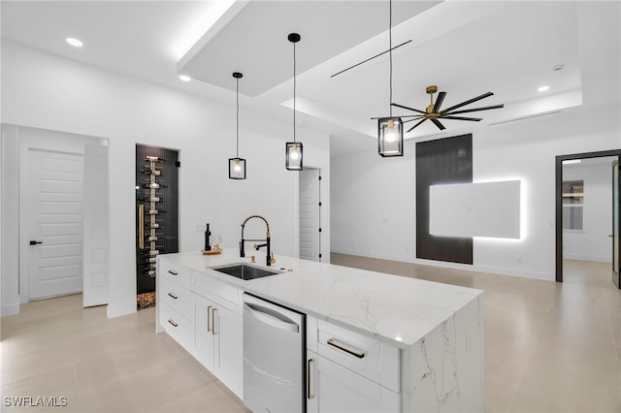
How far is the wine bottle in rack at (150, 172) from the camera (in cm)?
400.8
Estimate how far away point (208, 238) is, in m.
3.254
